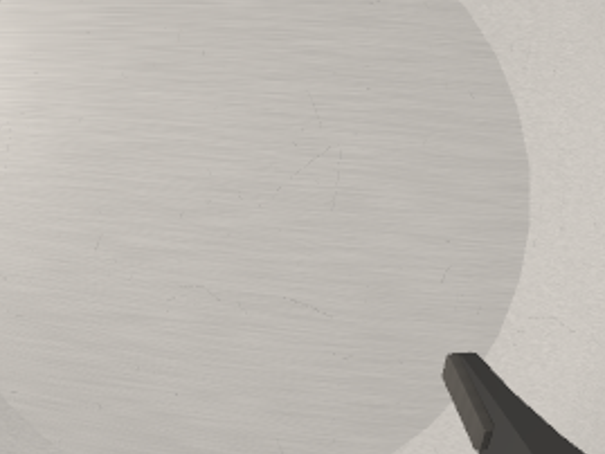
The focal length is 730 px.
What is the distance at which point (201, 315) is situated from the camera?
0.573 feet

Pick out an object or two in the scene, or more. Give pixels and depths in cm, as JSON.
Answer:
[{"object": "plate", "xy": [253, 180], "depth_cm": 17.2}]

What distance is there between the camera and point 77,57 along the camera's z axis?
17.4 centimetres

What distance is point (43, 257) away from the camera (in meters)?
0.177

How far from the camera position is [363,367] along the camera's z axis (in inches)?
6.79

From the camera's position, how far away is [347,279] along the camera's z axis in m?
0.172
